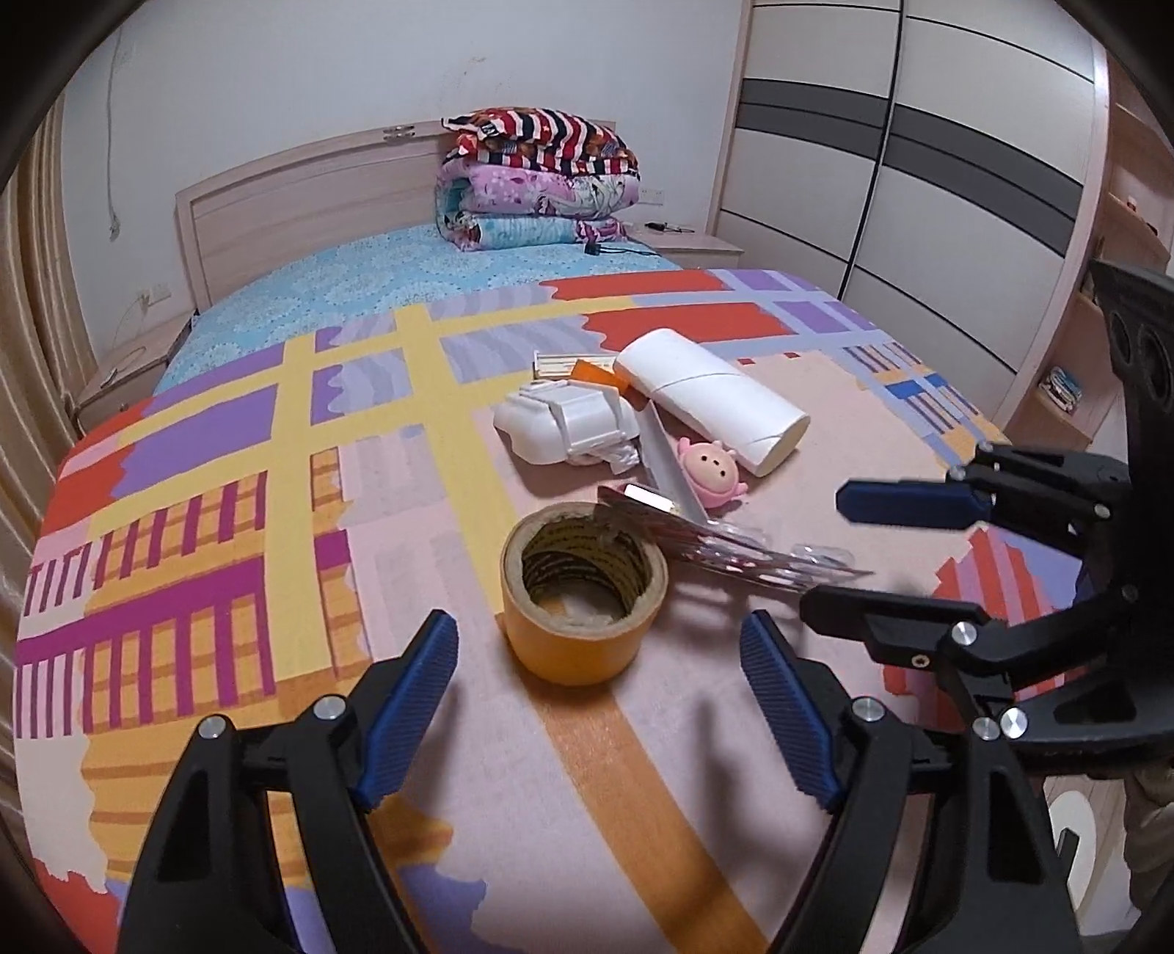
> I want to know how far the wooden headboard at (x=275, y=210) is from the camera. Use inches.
Maybe 41.6 inches.
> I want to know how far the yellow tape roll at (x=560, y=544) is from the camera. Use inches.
Maybe 5.8 inches.
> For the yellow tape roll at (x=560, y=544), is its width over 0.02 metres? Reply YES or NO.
YES
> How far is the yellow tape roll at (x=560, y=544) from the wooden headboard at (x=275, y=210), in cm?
Around 183.5 centimetres.
